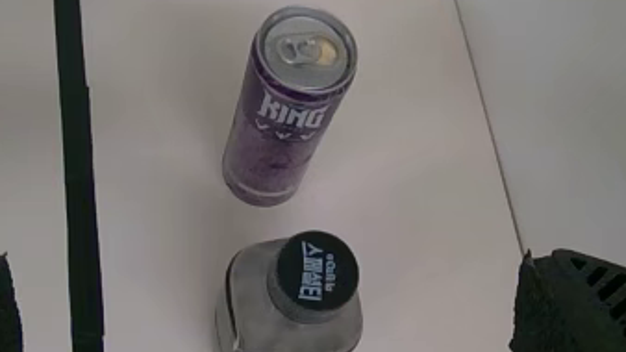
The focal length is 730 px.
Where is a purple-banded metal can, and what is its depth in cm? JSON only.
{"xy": [300, 75], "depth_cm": 37.7}
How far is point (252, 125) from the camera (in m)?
0.42
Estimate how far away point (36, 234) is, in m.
0.47
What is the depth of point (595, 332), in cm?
8.7
